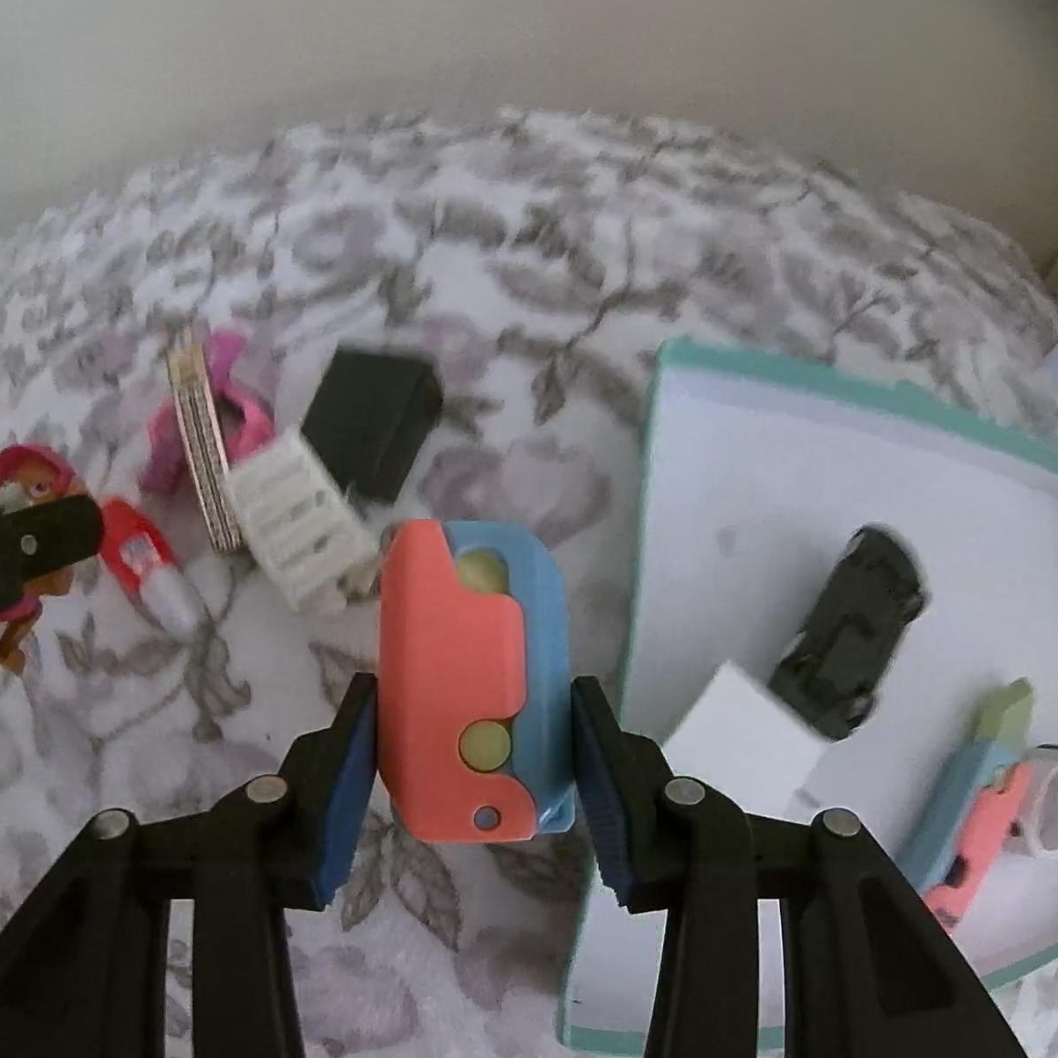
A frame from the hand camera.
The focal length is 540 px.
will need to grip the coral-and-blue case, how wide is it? 0.038 m
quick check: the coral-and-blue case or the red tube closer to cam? the coral-and-blue case
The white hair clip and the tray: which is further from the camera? the tray
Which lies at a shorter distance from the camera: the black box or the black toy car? the black toy car
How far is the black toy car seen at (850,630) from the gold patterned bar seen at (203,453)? 0.223 m
